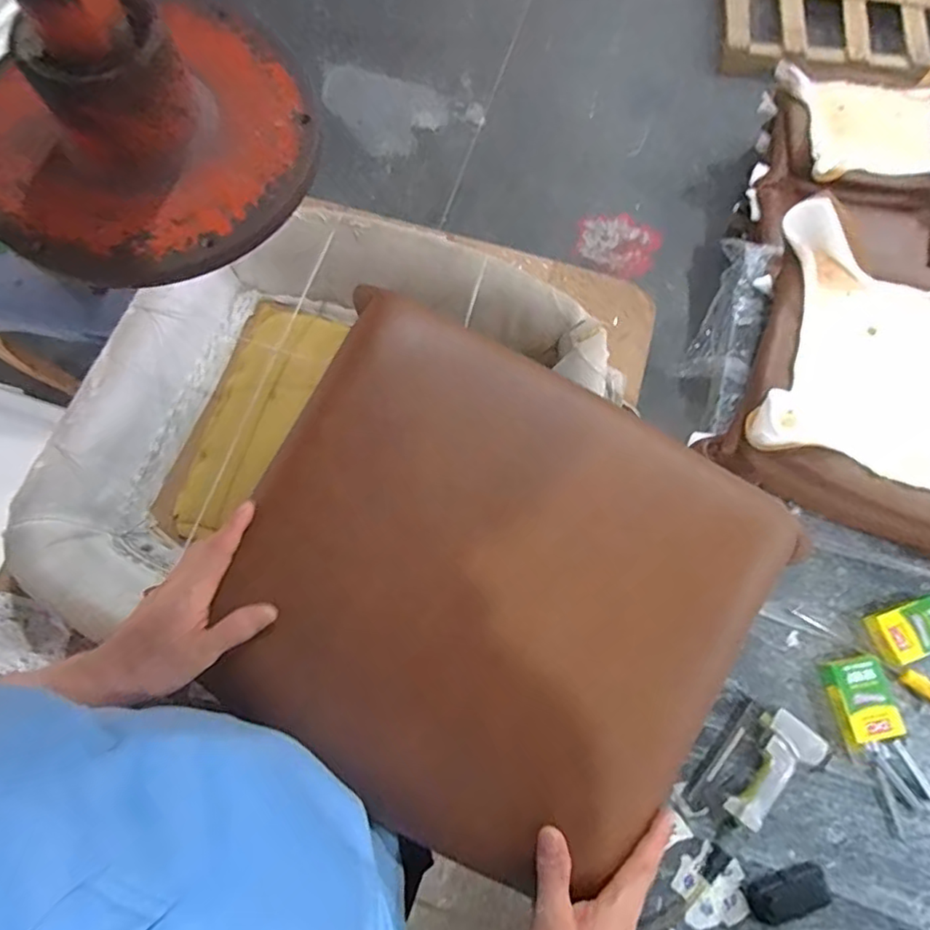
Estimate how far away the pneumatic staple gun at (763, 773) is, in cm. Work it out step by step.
Opposite edges: (792, 714), (718, 826)
Physical size ≈ 19.5 cm
Size in pixels = √((792 - 718)² + (826 - 714)²) = 134 px
Focal length ≈ 580 px
Distance from the camera = focal length × physical size / size in pixels = 580 × 19.5 / 134 = 84.4 cm
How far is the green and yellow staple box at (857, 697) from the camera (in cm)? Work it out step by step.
Opposite edges: (846, 657), (877, 743)
Physical size ≈ 13.7 cm
Size in pixels = √((877 - 846)² + (743 - 657)²) = 91 px
Distance from the camera = focal length × physical size / size in pixels = 580 × 13.7 / 91 = 87.3 cm
